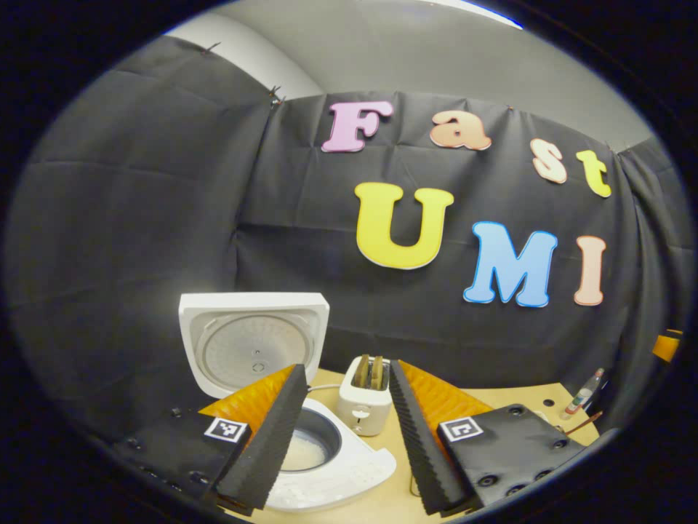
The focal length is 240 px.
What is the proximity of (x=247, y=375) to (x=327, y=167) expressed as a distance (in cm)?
87.2

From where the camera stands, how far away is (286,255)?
915mm

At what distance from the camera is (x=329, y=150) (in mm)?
891

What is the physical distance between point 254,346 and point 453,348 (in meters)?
0.709

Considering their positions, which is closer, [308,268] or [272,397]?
[272,397]

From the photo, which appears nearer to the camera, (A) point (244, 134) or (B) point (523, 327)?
(B) point (523, 327)

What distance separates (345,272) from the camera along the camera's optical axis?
863 millimetres

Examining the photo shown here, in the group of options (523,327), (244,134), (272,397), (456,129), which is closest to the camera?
(272,397)

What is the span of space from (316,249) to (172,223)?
0.570 m

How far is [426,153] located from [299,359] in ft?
2.955

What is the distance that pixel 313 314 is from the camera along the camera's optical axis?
39.7 centimetres

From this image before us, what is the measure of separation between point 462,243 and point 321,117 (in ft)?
2.952

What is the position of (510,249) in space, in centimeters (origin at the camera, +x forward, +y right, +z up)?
(69.4, 58.3, 5.4)

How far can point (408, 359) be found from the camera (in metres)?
0.801

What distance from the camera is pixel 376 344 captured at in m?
0.834

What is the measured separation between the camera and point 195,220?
74.1 centimetres

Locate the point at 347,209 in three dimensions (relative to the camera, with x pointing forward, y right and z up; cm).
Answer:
(86.4, -0.4, 22.9)

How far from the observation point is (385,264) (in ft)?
2.699

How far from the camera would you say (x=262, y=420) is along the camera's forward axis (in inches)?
3.04

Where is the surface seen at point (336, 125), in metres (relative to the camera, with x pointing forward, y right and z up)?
(0.883, -0.055, 0.702)

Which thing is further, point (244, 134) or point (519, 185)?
point (244, 134)

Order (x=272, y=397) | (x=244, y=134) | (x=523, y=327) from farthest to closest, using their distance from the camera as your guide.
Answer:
(x=244, y=134) > (x=523, y=327) > (x=272, y=397)

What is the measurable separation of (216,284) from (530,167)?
4.699 feet
